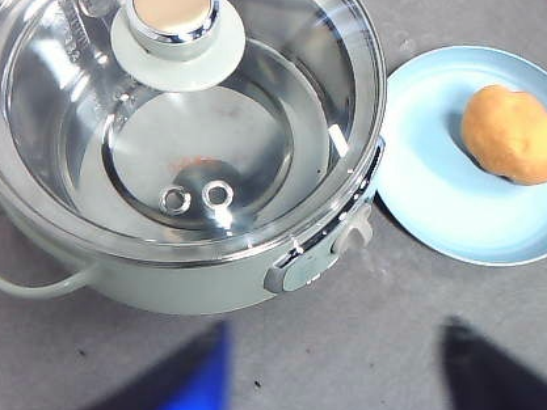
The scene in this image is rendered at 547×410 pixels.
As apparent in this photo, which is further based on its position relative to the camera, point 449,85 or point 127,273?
point 449,85

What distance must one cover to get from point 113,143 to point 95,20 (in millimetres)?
88

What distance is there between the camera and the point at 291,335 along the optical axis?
1.450 feet

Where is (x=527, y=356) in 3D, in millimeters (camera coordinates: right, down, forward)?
(194, 116, 436)

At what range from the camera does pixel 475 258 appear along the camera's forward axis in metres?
0.450

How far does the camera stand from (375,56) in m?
0.373

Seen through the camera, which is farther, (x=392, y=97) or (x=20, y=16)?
(x=392, y=97)

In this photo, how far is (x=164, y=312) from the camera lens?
1.346 ft

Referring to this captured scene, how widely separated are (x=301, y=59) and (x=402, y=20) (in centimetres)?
15.7

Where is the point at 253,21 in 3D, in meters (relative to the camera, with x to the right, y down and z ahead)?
(-0.014, -0.132, 0.434)

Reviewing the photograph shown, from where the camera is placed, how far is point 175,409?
9.3cm

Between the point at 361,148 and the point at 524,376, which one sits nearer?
the point at 524,376

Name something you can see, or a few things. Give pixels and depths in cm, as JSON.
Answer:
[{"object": "steamer", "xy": [104, 275], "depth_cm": 34.8}]

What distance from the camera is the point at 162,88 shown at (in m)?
0.327

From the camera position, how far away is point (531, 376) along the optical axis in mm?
91

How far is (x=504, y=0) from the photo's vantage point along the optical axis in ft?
1.841

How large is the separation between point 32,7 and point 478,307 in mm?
370

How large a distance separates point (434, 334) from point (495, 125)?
17.0cm
